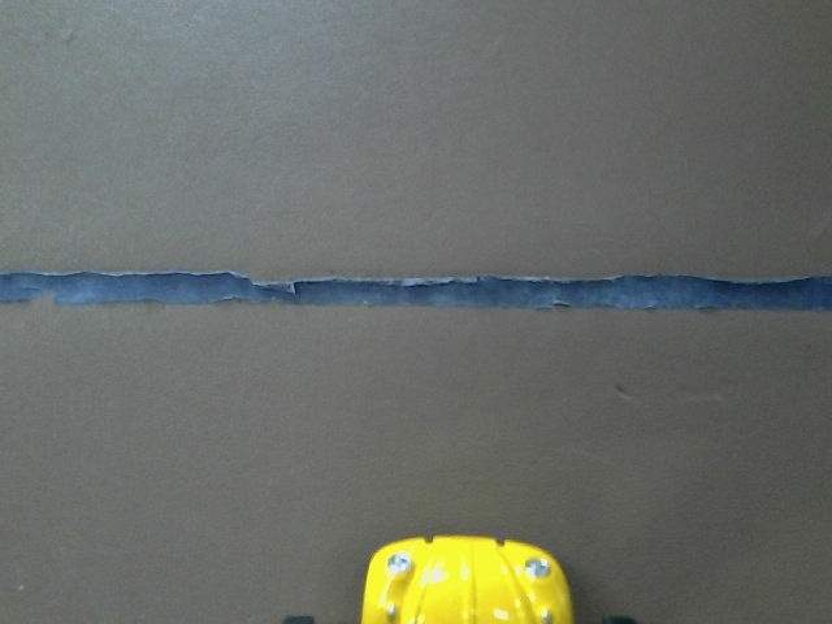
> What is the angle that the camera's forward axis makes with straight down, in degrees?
13
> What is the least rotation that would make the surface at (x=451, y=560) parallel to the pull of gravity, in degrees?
42
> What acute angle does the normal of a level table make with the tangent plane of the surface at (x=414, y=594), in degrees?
53
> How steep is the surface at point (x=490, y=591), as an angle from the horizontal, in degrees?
29
